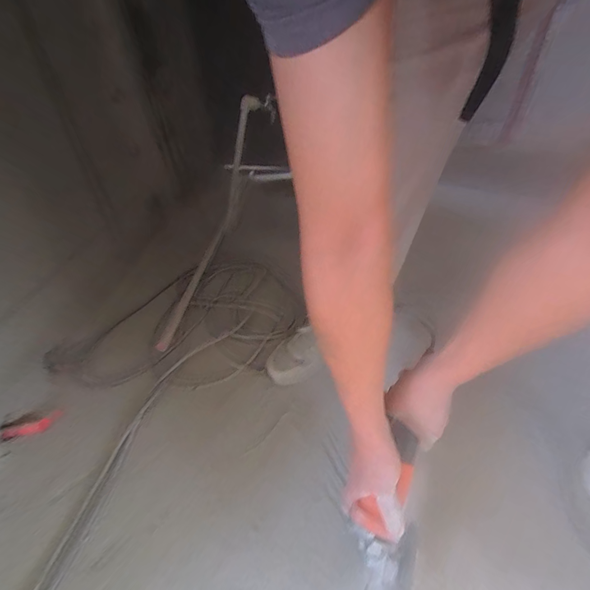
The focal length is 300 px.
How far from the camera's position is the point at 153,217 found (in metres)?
1.403

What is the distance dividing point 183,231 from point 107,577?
4.857 feet

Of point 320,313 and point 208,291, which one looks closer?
point 320,313

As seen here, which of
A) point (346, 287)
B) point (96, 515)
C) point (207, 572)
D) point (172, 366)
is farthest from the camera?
point (172, 366)

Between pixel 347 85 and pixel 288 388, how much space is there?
590 mm

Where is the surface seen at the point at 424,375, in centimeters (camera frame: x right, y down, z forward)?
(16.7, 10.4, 39.3)

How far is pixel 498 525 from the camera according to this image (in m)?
0.455

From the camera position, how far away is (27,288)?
27.94 inches

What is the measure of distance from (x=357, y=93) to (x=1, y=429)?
87.8 centimetres

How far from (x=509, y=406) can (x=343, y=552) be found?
37.1cm

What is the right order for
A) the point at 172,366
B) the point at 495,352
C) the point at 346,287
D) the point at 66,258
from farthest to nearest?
the point at 66,258 > the point at 172,366 > the point at 495,352 > the point at 346,287

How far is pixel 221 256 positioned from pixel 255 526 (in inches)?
35.50

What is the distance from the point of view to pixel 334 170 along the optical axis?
22.9cm

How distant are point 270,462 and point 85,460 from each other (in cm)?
36.4

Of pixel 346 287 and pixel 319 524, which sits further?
pixel 319 524

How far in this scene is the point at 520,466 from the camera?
1.654ft

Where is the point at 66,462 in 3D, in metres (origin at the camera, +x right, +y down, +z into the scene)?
(-0.444, 0.325, 0.590)

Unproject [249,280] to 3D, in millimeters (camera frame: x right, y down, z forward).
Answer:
(-155, -50, 1028)

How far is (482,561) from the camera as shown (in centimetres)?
42.7

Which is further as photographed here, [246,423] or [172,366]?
[172,366]

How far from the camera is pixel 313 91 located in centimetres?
20.1

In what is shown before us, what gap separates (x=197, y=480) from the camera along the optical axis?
1.796ft

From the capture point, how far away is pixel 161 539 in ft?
1.571
